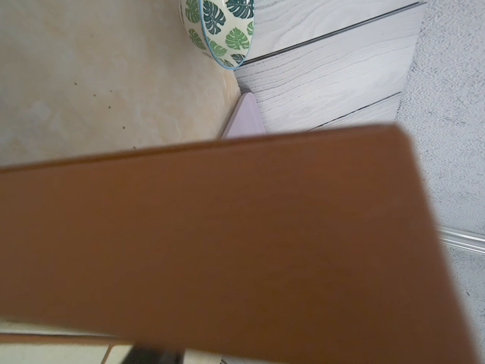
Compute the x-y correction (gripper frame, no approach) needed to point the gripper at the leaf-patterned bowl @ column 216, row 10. 13 mm to the left; 98 mm up
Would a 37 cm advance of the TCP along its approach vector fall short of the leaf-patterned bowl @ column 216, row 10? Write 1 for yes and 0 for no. 0
